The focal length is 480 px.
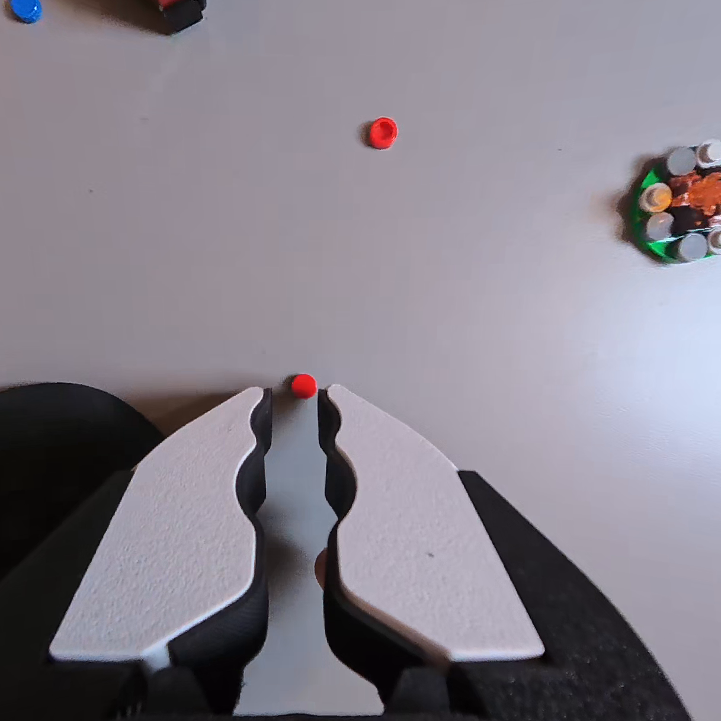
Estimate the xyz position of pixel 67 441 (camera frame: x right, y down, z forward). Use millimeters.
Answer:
(-86, 24, 127)

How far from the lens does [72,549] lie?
6.9cm

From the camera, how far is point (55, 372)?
145mm

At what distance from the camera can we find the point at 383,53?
0.156 metres

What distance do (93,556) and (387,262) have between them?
0.118 m

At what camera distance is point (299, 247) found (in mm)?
153

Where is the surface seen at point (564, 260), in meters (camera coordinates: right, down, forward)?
(0.060, -0.029, 0.162)

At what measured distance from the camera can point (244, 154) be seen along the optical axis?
15.2 centimetres

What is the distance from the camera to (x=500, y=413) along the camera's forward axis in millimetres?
160

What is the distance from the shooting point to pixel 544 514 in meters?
0.161

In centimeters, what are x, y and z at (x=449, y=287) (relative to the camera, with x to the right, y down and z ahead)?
(2.6, -2.1, 15.8)

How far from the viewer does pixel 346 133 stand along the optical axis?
0.155 meters

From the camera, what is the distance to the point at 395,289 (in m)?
0.156
